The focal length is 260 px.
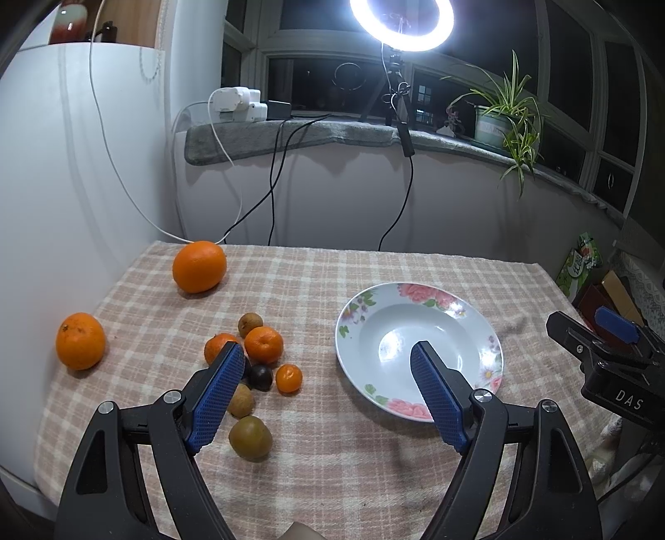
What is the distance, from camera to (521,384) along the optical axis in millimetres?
212

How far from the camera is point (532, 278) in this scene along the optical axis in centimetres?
39.4

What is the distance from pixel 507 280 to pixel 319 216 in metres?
0.403

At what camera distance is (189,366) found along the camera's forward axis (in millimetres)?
223

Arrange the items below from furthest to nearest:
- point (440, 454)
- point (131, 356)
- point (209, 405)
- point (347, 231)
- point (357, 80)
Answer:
point (357, 80), point (347, 231), point (131, 356), point (440, 454), point (209, 405)

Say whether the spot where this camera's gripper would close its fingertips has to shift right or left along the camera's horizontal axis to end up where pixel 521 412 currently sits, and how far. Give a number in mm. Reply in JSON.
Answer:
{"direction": "right", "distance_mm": 66}

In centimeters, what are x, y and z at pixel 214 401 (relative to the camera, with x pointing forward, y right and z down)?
(7.7, -4.0, 4.5)

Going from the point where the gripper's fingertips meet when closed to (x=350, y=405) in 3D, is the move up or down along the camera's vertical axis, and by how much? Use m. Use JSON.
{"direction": "down", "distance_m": 0.080}

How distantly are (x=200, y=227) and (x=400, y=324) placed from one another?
1.626 ft

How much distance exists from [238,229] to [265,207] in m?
0.087

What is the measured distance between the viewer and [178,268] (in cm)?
28.2

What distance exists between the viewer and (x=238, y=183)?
0.490m

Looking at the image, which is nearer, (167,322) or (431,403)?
(431,403)

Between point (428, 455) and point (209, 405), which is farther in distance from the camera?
point (428, 455)

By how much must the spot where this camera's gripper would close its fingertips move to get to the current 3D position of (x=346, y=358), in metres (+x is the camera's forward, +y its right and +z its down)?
(0.085, 0.016, 0.037)

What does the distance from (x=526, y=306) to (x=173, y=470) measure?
0.461 metres

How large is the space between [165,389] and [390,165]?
20.47 inches

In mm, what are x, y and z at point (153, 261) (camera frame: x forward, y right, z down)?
(358, -293, -25)

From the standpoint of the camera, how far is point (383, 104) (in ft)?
1.521

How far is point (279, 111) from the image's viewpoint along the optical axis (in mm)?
439

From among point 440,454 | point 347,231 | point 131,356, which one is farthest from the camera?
point 347,231

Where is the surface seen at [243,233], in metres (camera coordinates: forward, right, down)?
(0.562, -0.194, -0.098)

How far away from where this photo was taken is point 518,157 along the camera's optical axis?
13.99 inches

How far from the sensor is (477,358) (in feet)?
0.748

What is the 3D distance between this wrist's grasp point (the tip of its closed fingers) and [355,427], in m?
0.112

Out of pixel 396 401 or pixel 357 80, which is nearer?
pixel 396 401

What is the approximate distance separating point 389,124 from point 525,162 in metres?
0.294
